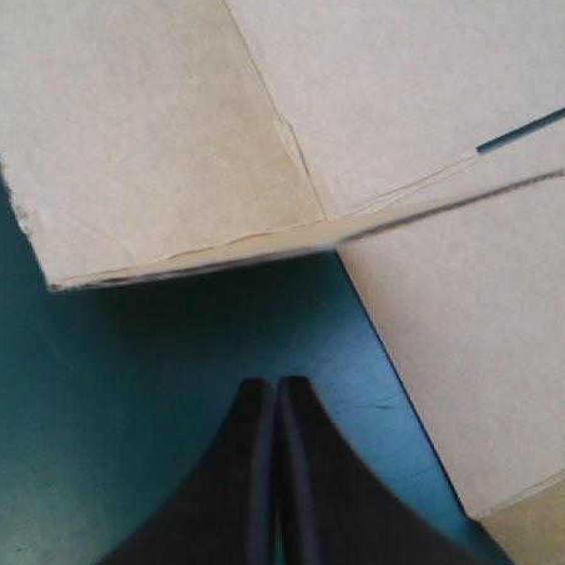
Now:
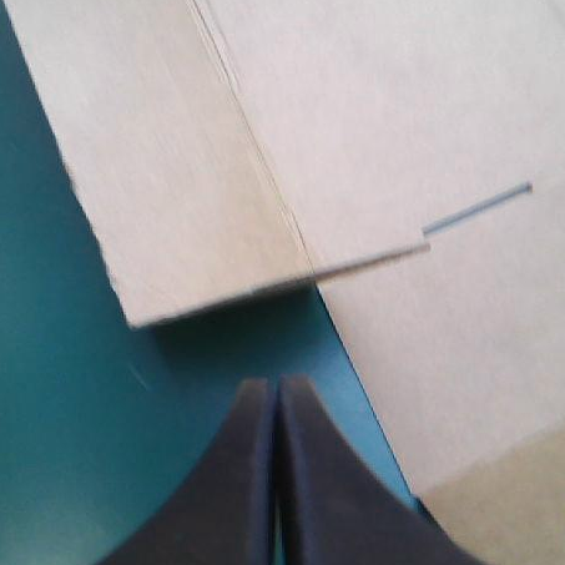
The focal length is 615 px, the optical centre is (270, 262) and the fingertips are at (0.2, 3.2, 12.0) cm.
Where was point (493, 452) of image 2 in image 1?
out of view
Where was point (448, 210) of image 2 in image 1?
[513, 116]
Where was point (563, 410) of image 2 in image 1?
out of view
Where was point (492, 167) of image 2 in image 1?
out of view
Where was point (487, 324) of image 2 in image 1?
out of view
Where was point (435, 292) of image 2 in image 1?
[498, 231]
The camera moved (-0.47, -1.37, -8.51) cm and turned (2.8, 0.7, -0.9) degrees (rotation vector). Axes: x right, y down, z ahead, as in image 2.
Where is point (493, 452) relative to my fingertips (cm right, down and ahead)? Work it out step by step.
Match in image 1: out of view, so can't triangulate
Depth ≈ 27.4 cm
Right of the camera ≈ 9.8 cm
Down from the camera ≈ 8.4 cm
From the fingertips = (right, down, depth) − fingertips = (9.8, 8.4, 27.4) − (0.2, 3.2, 12.0) = (9.6, 5.2, 15.4) cm
Between the fingers? no
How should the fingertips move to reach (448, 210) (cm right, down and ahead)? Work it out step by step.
Match in image 1: (513, 116)
Lens distortion: small
With the camera's turn undone = (513, 116) rotated by (-2.8, -0.7, 0.9) degrees = (504, 152)
Shift in y = 152 − 210 = -58 px
Pixels from centre = 152 − 262 = -110 px
Depth = (focal length × move down − pixels from centre × move ahead) / shift = (615 × (-1.37) − (-110) × (-8.51)) / (-58) = (-842.55 − 936.1) / (-58) = -1778.65 / (-58) = 30.7 cm
Right of the camera = (x − centre x) × depth / focal length = (448 − 270) × 30.7 / 615 = 8.9 cm
Down from the camera = (y − centre y) × depth / focal length = (210 − 262) × 30.7 / 615 = -2.6 cm
From the fingertips = (right, down, depth) − fingertips = (8.9, -2.6, 30.7) − (0.2, 3.2, 12.0) = (8.7, -5.8, 18.7) cm
Between the fingers? no
